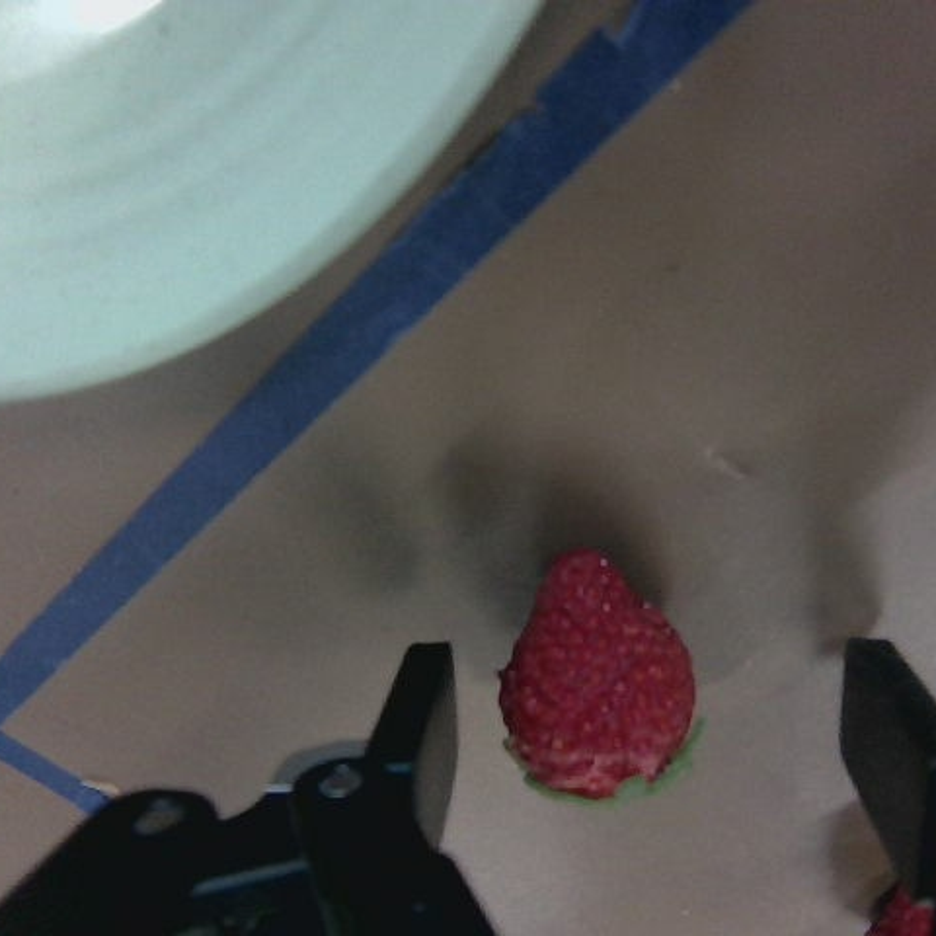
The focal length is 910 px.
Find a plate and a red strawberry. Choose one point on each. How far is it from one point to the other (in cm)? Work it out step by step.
Plate: pixel (158, 164), depth ≈ 10.2 cm
Red strawberry: pixel (595, 697), depth ≈ 12.8 cm
Offset across the image ≈ 8.2 cm
Depth offset = 12.8 − 10.2 = 2.6 cm
Total distance = √(offset across the image² + depth offset²) = √(8.2² + 2.6²) = 8.6 cm
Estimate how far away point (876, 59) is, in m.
0.100
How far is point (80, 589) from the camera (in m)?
0.165
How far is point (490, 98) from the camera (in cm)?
10.7
